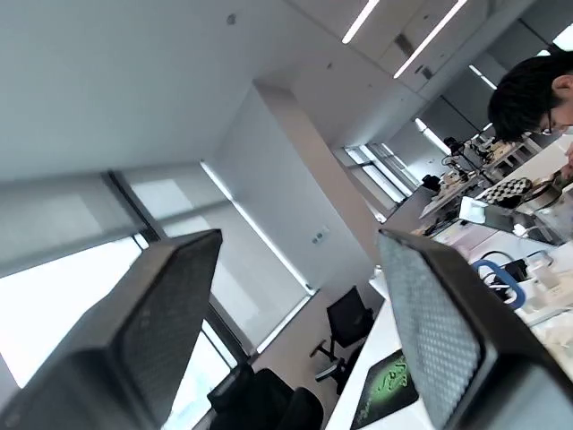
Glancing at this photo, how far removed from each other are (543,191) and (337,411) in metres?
0.808

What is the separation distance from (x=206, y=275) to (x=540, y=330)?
0.642 m

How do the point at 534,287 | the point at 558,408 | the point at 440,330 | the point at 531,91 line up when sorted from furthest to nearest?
the point at 531,91 > the point at 534,287 > the point at 440,330 > the point at 558,408

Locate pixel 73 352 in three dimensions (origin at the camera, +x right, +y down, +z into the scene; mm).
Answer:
(-39, 22, 49)

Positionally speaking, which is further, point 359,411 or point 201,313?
point 359,411

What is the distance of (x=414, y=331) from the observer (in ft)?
0.251

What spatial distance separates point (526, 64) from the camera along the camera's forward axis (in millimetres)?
760

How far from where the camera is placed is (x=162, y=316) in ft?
0.217

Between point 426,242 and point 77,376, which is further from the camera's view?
point 426,242

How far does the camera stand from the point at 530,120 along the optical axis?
0.759 m

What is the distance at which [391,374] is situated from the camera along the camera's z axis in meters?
0.790

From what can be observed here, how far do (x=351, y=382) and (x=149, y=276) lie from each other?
1.059 metres

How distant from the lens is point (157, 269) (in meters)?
0.067

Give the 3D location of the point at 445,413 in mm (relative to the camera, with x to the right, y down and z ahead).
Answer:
(35, 42, 62)

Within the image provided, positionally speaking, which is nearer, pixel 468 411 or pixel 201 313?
pixel 468 411

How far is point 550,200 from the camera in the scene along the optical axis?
1.804 feet

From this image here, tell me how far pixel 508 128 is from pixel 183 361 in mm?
1041

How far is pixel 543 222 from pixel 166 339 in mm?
766

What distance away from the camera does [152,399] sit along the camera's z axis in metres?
0.063

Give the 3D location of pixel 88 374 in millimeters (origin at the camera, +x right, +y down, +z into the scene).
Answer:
(-39, 28, 51)

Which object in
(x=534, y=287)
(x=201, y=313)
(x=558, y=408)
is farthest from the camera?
(x=534, y=287)

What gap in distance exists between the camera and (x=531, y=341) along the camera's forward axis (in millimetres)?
49

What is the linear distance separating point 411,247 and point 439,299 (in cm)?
1.6
